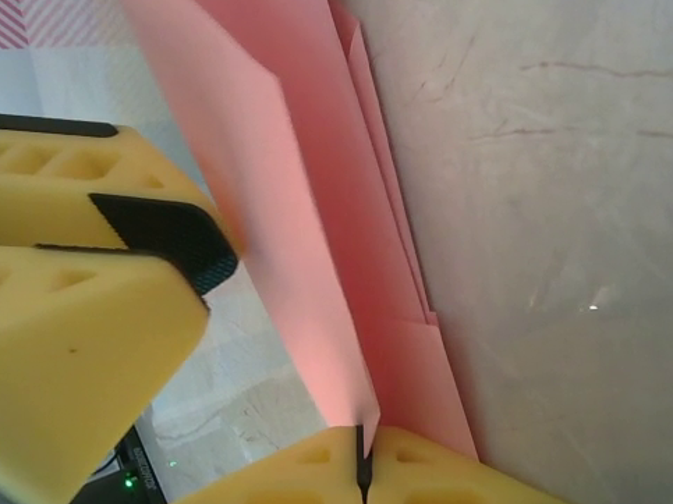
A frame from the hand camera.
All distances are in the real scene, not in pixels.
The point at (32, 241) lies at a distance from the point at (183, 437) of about 0.21 m.
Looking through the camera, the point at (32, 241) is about 0.10 m away.
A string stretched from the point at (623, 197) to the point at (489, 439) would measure 0.04 m.
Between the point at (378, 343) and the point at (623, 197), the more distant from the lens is the point at (378, 343).
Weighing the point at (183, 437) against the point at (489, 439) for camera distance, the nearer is the point at (489, 439).
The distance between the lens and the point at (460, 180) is 0.07 m.
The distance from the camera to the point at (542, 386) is 0.06 m.
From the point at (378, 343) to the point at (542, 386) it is 0.03 m.
